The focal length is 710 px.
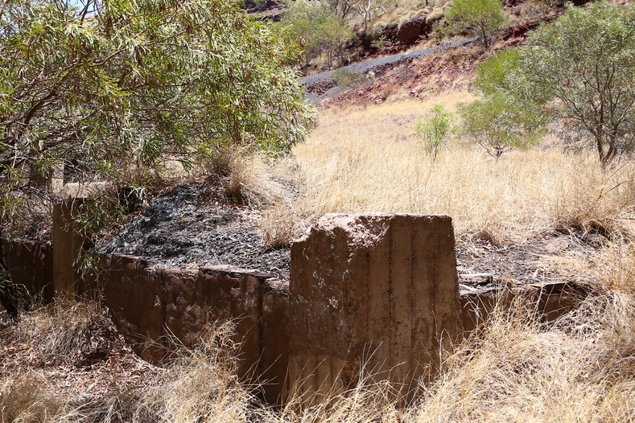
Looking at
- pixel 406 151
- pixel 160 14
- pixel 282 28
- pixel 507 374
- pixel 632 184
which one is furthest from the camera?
pixel 406 151

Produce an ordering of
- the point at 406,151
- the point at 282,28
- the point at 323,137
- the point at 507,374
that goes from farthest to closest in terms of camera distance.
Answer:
the point at 323,137 → the point at 406,151 → the point at 282,28 → the point at 507,374

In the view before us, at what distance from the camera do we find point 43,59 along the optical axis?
198 inches

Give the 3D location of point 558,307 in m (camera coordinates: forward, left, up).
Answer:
(4.20, -1.40, -0.56)

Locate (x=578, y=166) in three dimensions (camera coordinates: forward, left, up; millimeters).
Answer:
(7526, -2661, 446)

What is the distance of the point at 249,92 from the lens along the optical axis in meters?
6.43

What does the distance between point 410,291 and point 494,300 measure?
61cm

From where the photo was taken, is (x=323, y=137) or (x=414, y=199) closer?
(x=414, y=199)

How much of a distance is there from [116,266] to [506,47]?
84.2 ft

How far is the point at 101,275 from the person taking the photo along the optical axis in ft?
18.3

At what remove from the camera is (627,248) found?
14.7 feet

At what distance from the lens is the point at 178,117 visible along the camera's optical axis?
585 cm

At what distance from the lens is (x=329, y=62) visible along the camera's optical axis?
41938 mm

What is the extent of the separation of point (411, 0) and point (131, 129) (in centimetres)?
4290

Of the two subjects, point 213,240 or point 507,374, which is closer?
point 507,374

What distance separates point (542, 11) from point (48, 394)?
30.5 metres

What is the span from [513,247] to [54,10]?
142 inches

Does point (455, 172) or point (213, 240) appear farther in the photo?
point (455, 172)

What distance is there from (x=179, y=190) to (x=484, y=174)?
9.87 feet

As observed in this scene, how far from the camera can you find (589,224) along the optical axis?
17.3 ft

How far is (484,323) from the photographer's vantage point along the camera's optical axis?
392 centimetres

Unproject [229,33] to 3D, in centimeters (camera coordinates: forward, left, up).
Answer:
(610, 76, 152)

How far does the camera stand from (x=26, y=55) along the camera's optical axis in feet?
15.6
